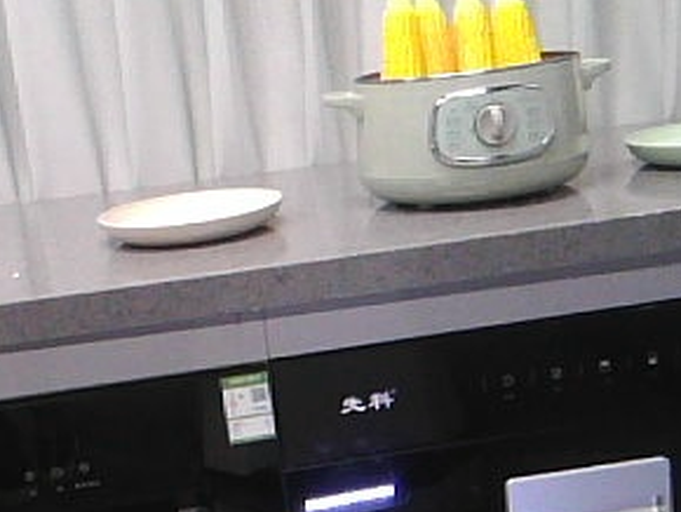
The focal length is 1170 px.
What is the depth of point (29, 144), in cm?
171.0
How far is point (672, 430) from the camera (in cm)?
113.3
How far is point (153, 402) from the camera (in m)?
1.096
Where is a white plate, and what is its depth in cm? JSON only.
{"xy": [127, 226], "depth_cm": 126.7}
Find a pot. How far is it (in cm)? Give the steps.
Pixel: (499, 132)
Edges: (466, 74), (481, 200)
Apparent span = √((481 - 466)² + (200 - 74)²) = 127 px
Real span ≈ 13.0 cm
Depth = focal length × real span / apparent span = 1170 × 13.0 / 127 = 119.8 cm
